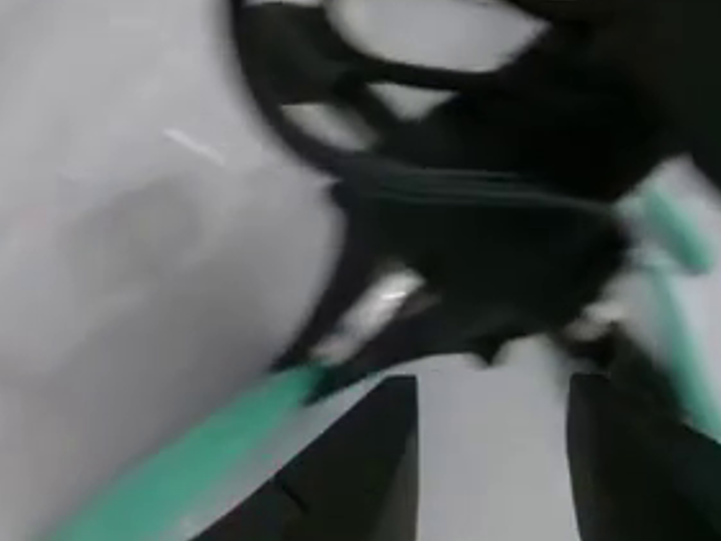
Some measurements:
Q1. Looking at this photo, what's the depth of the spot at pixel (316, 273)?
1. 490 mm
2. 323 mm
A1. 2.

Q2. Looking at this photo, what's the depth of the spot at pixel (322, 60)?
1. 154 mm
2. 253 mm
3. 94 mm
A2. 2.

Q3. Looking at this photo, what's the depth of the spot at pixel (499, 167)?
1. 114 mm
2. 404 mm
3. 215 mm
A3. 3.

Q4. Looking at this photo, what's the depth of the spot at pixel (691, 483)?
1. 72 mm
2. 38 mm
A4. 1.

